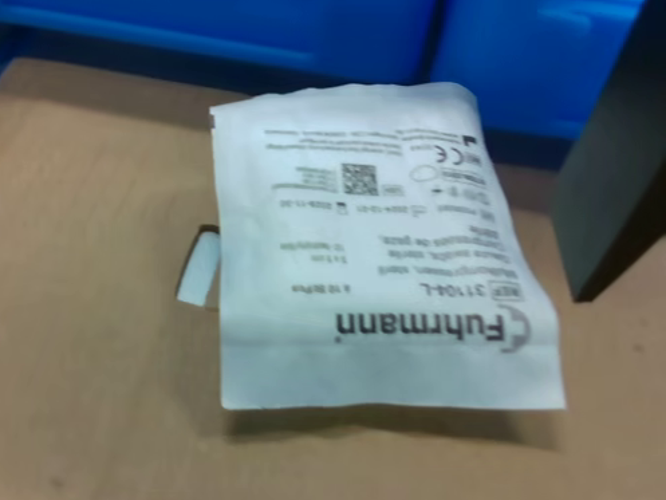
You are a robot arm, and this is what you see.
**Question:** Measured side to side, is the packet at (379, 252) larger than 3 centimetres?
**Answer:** yes

